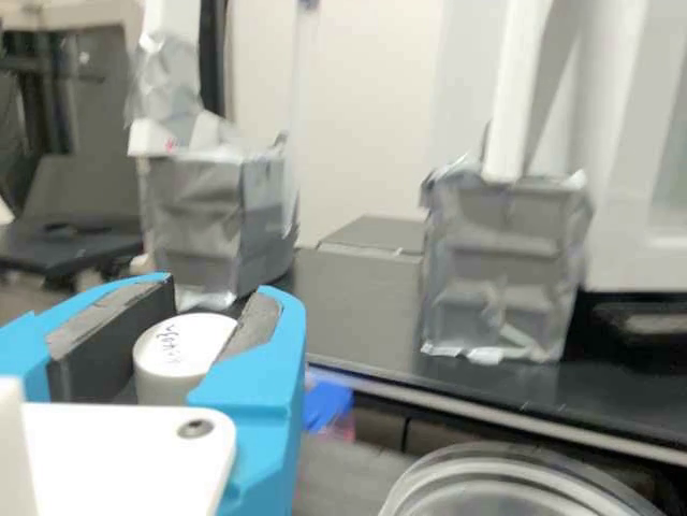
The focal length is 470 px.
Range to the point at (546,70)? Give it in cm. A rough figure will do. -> Approx. 34 cm.
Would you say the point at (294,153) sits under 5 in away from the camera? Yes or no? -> No.
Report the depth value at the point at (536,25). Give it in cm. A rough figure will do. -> Approx. 26 cm.
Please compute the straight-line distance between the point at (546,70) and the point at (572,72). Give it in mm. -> Approx. 18 mm.
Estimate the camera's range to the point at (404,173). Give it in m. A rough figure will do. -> Approx. 1.22 m.
